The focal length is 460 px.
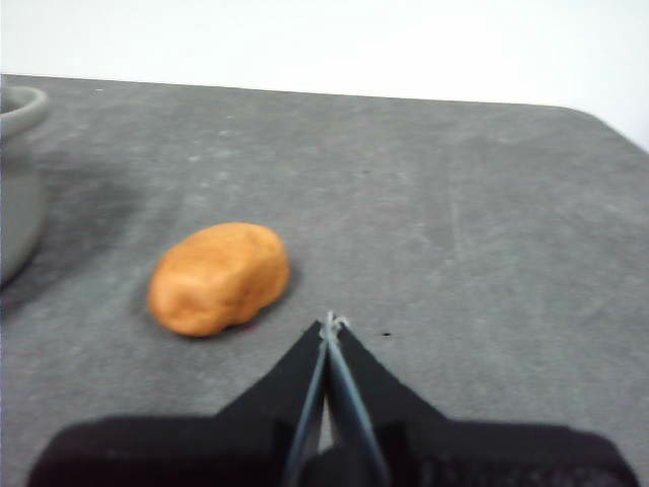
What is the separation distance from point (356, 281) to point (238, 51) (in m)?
0.487

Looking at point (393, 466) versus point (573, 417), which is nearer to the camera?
point (393, 466)

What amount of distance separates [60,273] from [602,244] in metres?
0.431

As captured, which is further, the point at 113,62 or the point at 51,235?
the point at 113,62

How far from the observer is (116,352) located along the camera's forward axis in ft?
0.883

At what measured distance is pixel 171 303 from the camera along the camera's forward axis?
255mm

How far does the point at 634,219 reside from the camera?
1.421 ft

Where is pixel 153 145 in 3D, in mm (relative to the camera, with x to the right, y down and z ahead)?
(-200, -108, 514)

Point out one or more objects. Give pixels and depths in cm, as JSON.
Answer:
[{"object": "potato", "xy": [220, 277], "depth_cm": 25.7}]

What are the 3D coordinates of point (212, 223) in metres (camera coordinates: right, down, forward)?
(-0.102, -0.016, 0.389)

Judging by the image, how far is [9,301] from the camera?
0.297 metres

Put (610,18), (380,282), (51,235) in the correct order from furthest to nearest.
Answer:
(610,18)
(51,235)
(380,282)

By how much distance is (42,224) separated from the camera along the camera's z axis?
1.055 feet

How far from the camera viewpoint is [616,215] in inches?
17.27

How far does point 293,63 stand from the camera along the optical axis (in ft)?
2.251

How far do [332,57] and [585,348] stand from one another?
0.542 metres

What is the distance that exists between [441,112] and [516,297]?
414mm

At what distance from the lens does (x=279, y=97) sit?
2.246 ft
